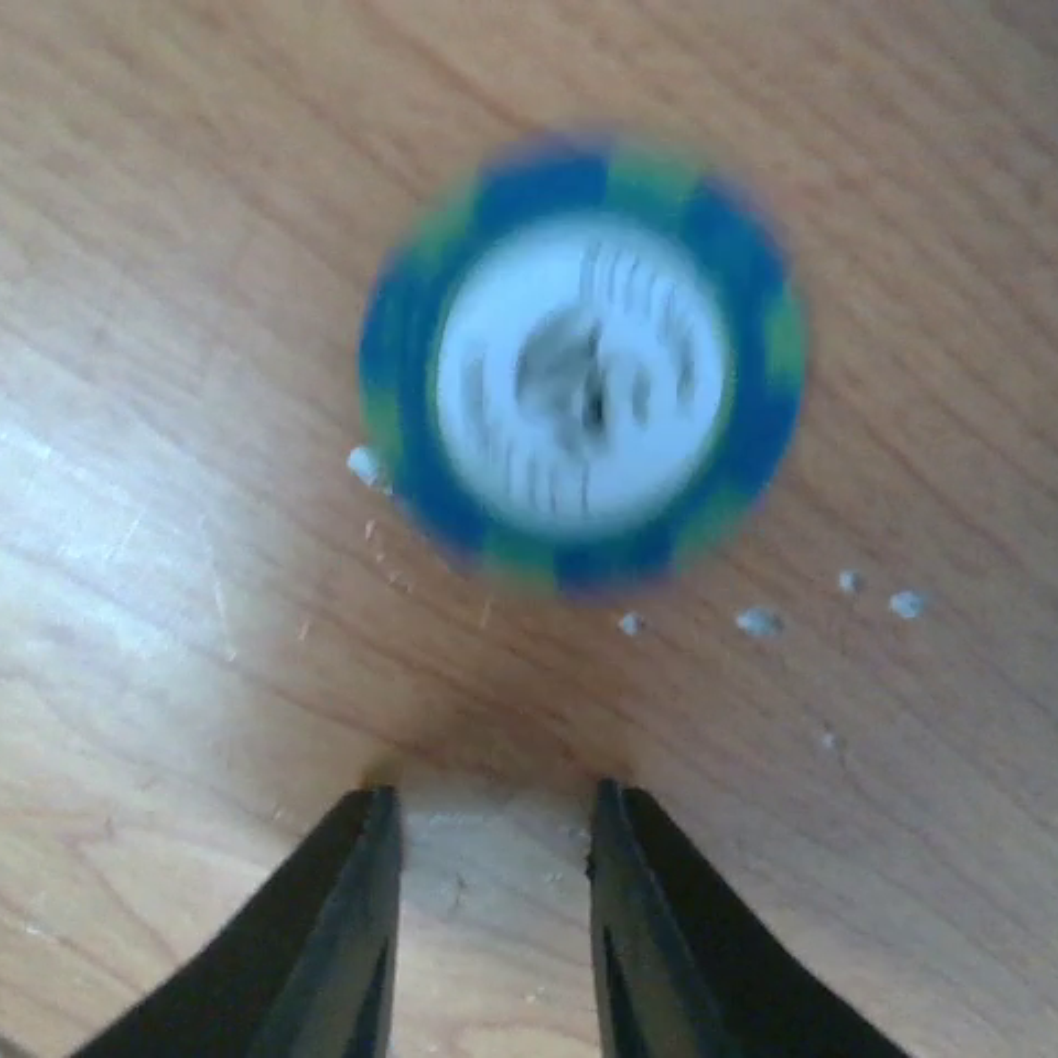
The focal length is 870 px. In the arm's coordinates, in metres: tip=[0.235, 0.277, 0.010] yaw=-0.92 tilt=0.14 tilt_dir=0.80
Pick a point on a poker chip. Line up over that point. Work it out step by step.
Poker chip: at (583, 340)
Where the gripper would land: (493, 827)
Error right in the image ≈ 0.007 m
Error up in the image ≈ 0.054 m
Image right, in the arm's axes = (cos(yaw), sin(yaw)) = (cos(-0.92), sin(-0.92)) = (0.606, -0.796)
Image up, in the arm's axes = (-sin(yaw), cos(yaw)) = (0.796, 0.606)
Move = error right * image right + error up * image up = 0.007 * (0.606, -0.796) + 0.054 * (0.796, 0.606) = (0.047, 0.027) m
Goal = tip + move = (0.235, 0.277) + (0.047, 0.027) = (0.282, 0.304) m
Distance to move = sqrt(0.047^2 + 0.027^2) = 0.054 m
Lined up already (within 0.02 m)? 0.054 >= 0.02, so no
